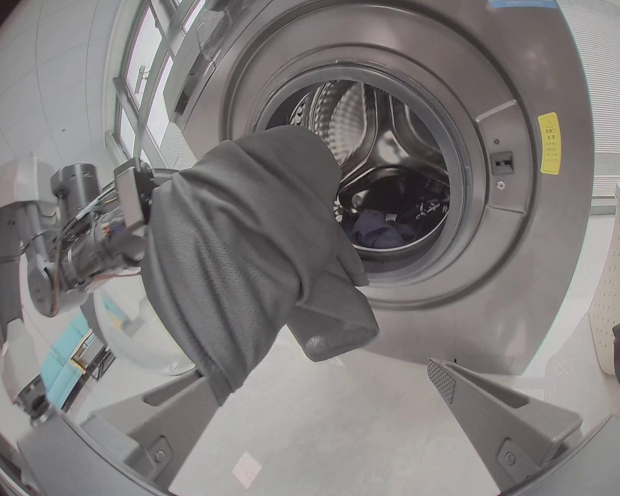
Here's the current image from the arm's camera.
the drum at pixel column 361, row 120 z distance from camera (inches)	17.1
the spot at column 388, row 199 compared to the spot at column 448, row 231, nearer	spot at column 448, row 231
the spot at column 298, row 399 vs the spot at column 494, row 228 nearer	spot at column 494, row 228
